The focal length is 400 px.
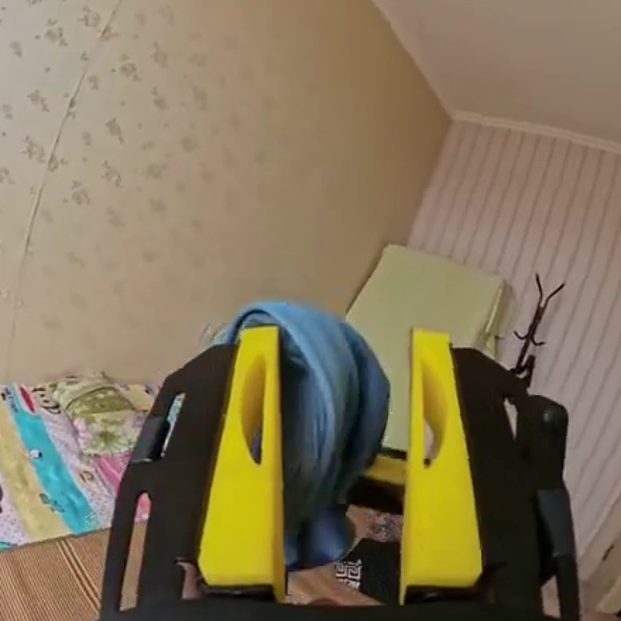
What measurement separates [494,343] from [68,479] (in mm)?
2619

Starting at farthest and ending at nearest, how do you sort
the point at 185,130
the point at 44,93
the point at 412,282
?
the point at 412,282, the point at 185,130, the point at 44,93

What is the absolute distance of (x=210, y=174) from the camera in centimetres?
190.0

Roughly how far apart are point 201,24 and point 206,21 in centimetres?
3.6

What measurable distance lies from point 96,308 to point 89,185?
0.55 meters

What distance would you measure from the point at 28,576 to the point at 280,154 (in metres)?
2.13

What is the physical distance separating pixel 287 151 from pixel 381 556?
6.671ft

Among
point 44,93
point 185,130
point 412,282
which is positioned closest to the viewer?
point 44,93

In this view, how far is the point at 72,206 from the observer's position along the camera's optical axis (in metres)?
1.50

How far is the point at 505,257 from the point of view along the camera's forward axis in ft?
8.90

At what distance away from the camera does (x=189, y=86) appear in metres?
1.66

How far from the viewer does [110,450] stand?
1.39 metres

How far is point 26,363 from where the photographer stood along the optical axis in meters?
1.51

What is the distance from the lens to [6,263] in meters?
1.36

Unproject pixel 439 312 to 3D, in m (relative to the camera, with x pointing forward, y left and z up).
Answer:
(2.617, -0.878, -0.008)

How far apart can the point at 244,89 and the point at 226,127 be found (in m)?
0.22

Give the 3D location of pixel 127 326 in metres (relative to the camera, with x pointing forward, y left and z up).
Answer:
(1.838, 0.892, -0.068)

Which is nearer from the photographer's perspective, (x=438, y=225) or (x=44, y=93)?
(x=44, y=93)

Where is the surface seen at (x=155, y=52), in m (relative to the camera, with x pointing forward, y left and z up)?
(1.487, 0.697, 1.127)

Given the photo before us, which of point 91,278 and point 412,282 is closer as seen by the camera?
point 91,278

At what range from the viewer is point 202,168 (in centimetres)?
186.3

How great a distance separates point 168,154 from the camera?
1.72 metres

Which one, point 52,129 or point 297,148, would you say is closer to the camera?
point 52,129
